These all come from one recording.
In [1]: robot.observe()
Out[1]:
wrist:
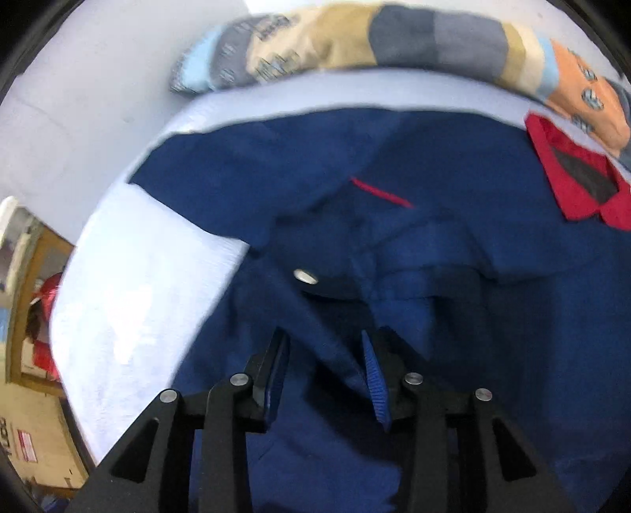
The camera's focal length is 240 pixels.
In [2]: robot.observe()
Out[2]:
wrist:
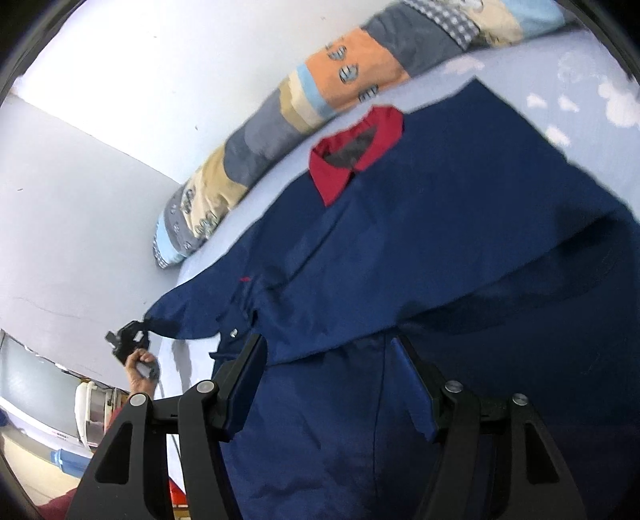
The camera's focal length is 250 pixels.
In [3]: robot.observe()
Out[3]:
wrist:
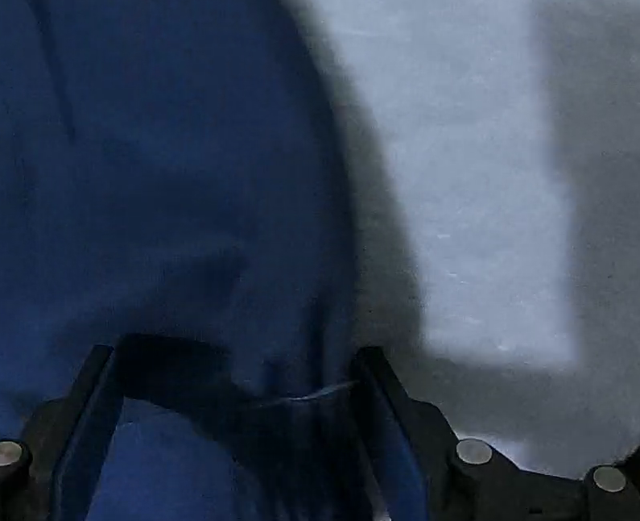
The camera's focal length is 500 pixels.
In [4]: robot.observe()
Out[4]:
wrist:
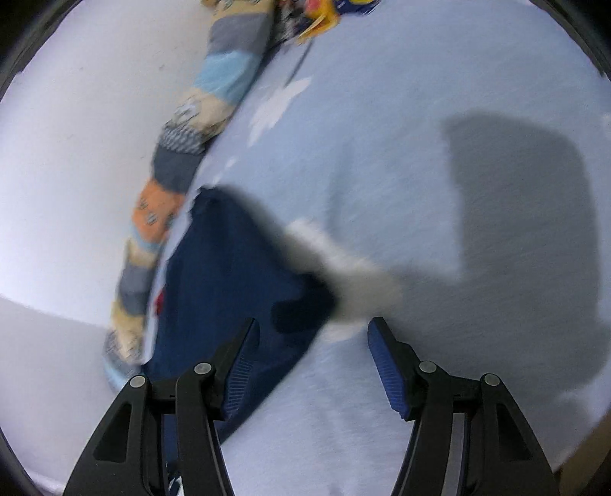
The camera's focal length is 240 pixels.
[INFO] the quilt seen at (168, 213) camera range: 54.7 cm
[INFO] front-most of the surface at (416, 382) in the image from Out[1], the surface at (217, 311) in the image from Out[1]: the surface at (416, 382) in the image from Out[1]
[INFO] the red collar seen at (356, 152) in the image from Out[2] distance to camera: 31.9 cm
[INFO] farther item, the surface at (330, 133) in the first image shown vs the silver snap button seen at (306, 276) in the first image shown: the surface at (330, 133) in the first image shown
